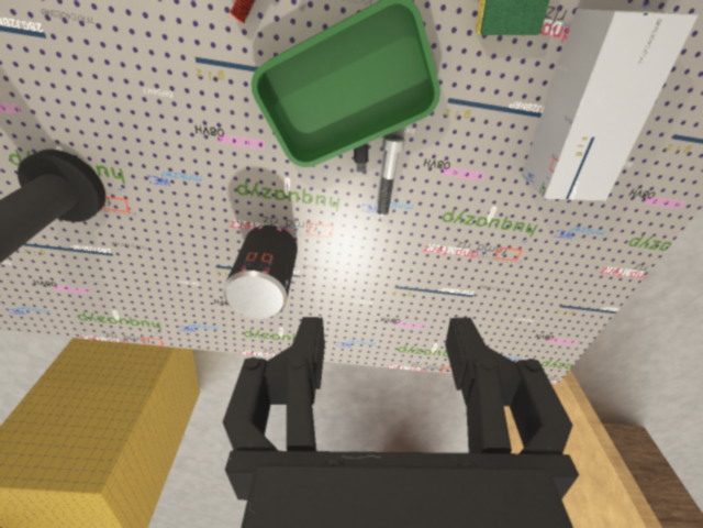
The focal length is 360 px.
- camera range to the box seen at (602, 99): 33 cm
- estimated depth of the USB stick seen at (360, 157): 42 cm
- the bolt seen at (389, 171) / the tray seen at (349, 84) distance: 10 cm
- true distance the surface at (447, 92) to the box seen at (602, 99): 14 cm
- estimated 3D distance, the can seen at (261, 272) to the surface at (665, 62): 43 cm
- camera range to the tray seen at (349, 84): 38 cm
- distance from camera to the surface at (24, 365): 184 cm
